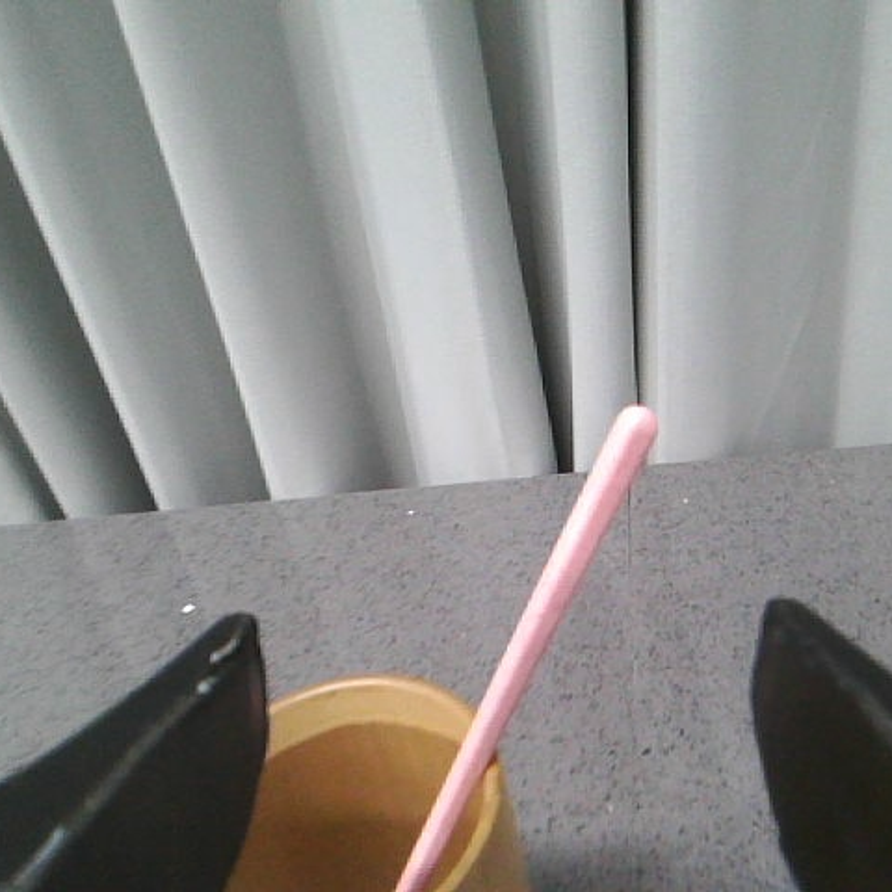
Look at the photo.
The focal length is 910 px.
Quick one: gripper-relative move to the thin pale pink chopstick, all three components? -> 22 mm right, 7 mm up and 71 mm forward
